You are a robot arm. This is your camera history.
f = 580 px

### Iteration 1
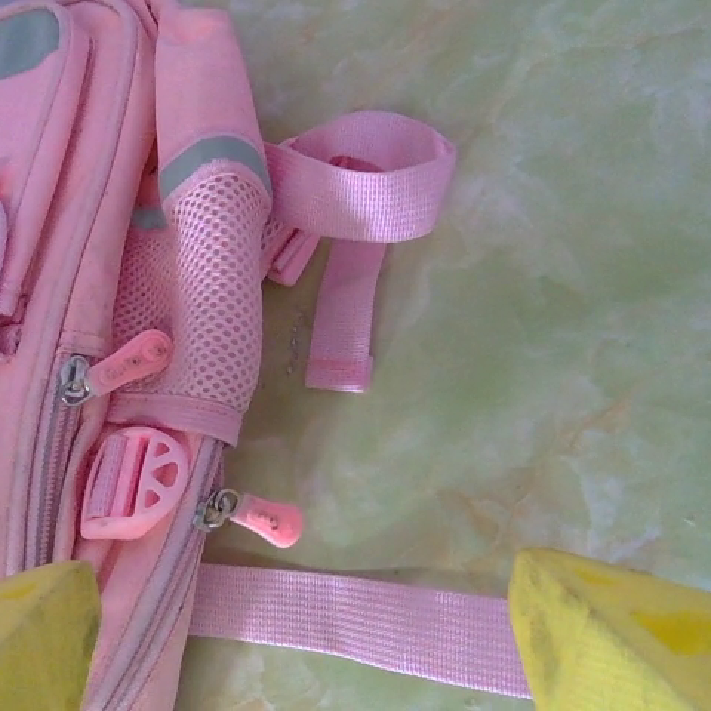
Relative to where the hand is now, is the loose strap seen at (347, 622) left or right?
right


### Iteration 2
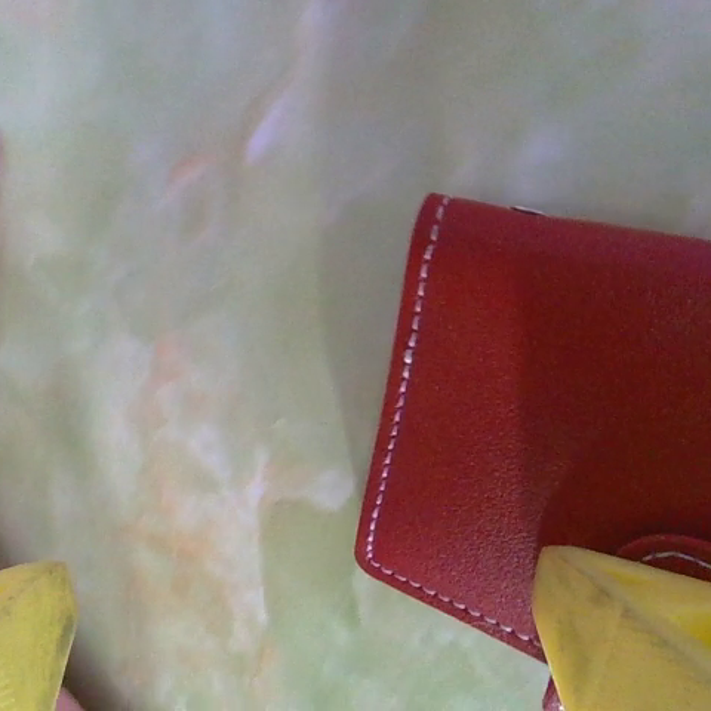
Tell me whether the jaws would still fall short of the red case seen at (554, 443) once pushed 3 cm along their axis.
nope

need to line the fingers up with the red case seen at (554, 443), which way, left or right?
right


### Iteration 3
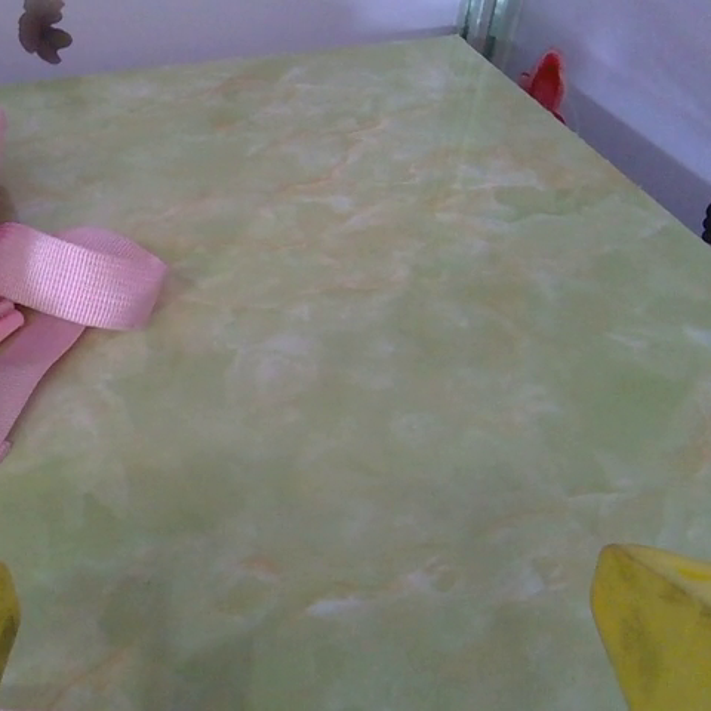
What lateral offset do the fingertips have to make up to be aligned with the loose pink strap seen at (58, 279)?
7.9 cm to the left

